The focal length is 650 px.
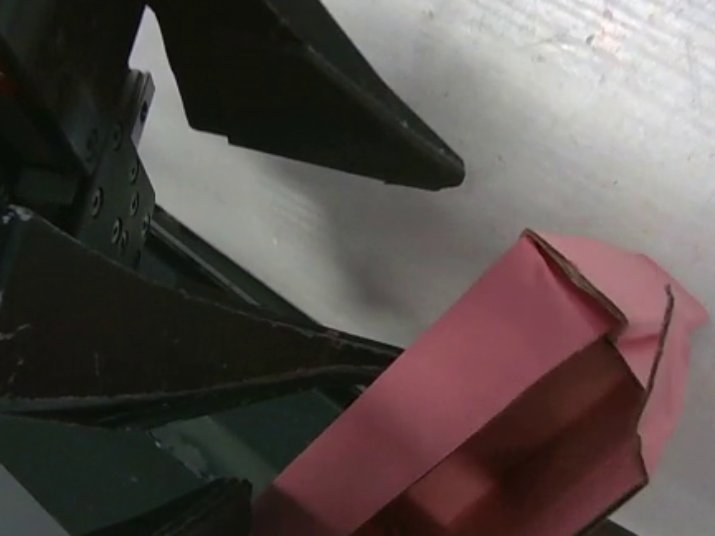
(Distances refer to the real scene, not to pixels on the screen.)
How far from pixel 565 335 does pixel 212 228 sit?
0.159 meters

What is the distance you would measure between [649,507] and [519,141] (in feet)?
0.371

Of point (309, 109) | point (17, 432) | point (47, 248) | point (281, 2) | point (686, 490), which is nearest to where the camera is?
point (47, 248)

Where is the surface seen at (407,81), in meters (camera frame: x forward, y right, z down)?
(0.200, 0.016, -0.058)

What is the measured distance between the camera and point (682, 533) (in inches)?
7.25

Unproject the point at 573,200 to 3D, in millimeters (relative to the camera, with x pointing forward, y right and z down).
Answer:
(183, 62, -19)

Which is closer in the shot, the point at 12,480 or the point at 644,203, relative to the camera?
the point at 644,203

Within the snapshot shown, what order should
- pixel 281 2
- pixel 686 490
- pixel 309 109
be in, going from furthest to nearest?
pixel 686 490, pixel 309 109, pixel 281 2

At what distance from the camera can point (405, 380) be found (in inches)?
5.14

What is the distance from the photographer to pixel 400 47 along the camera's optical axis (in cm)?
19.9

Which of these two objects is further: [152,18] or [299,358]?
[152,18]

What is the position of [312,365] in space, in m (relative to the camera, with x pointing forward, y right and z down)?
(0.131, -0.009, 0.019)

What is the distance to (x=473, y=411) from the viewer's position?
121 mm

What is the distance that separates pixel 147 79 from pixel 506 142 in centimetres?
10.2

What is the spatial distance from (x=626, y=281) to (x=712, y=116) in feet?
0.212

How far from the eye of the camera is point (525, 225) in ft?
0.625

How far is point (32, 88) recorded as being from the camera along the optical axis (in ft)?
0.307

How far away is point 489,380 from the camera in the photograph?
0.392 ft

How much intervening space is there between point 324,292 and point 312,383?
0.085 meters

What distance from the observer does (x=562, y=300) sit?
0.371ft

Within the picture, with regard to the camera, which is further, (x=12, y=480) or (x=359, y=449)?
(x=12, y=480)

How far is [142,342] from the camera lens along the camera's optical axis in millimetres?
98
